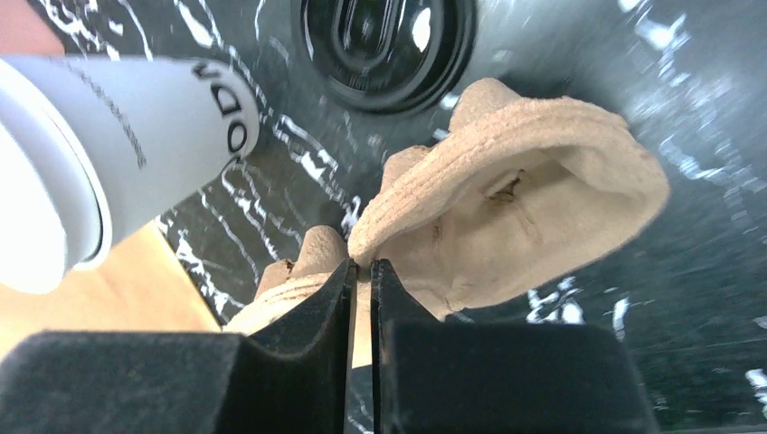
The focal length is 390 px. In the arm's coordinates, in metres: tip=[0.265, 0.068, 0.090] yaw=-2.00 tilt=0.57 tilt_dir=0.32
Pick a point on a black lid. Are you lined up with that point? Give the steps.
Black lid: pixel (387, 45)
Going straight down, the gripper lands at: (369, 260)
Error right in the image ≈ -0.014 m, after correcting for the viewing angle (in raw pixels, the point is right of the landing spot)
Error up in the image ≈ 0.075 m
Image right, in the arm's axes = (cos(yaw), sin(yaw)) = (cos(-2.00), sin(-2.00)) = (-0.416, -0.909)
Image up, in the arm's axes = (-sin(yaw), cos(yaw)) = (0.909, -0.416)
Move = error right * image right + error up * image up = -0.014 * (-0.416, -0.909) + 0.075 * (0.909, -0.416) = (0.074, -0.018) m
New position = tip + move = (0.265, 0.068) + (0.074, -0.018) = (0.339, 0.050) m
Distance to move = sqrt(0.074^2 + (-0.018)^2) = 0.076 m
Lined up (within 0.02 m)? 0.076 >= 0.02, so no
